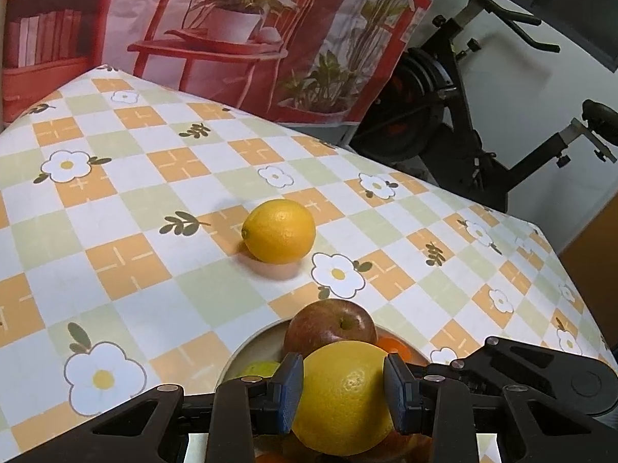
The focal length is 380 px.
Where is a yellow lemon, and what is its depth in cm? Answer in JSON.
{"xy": [279, 230], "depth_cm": 30.5}
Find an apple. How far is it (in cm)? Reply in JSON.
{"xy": [333, 320], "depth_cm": 24.3}
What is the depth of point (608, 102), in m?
1.09
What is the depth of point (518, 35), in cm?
122.6
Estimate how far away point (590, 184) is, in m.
1.25
